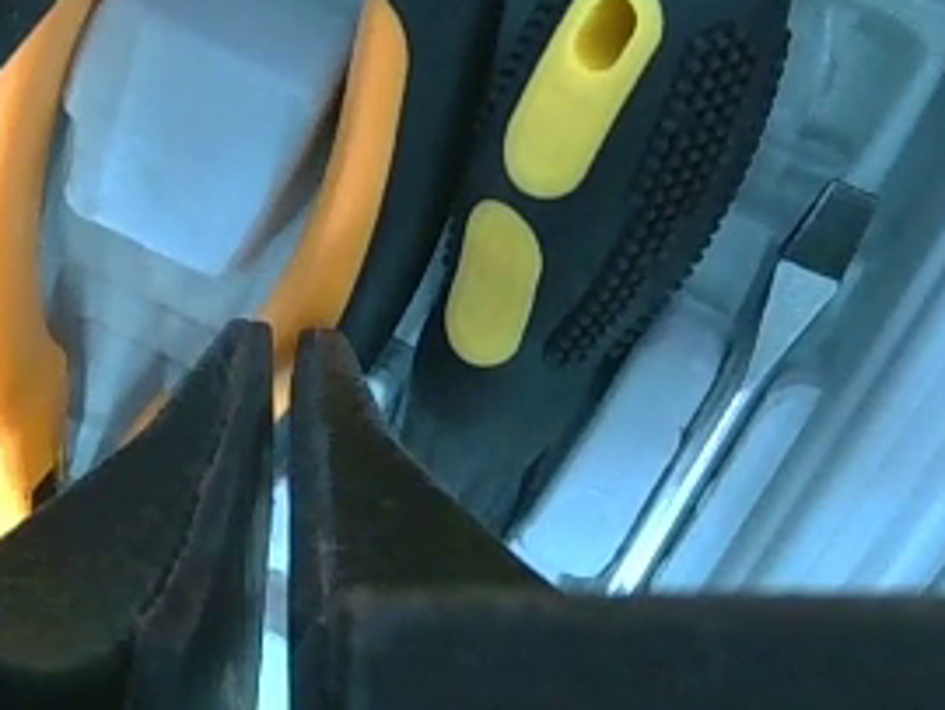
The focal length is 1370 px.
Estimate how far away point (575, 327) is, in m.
0.135
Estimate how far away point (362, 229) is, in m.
0.140
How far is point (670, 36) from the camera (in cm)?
12.2
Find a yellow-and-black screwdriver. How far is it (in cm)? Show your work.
Position in the image: (638, 85)
Endpoints: (475, 152), (694, 262)
Span in pixels = sqrt((694 - 475)^2 + (262 - 152)^2) = 245 px
Actual span ≈ 2.4 cm
Distance from the camera = focal length * actual span / span in pixels = 1370 * 2.4 / 245 = 13.4 cm
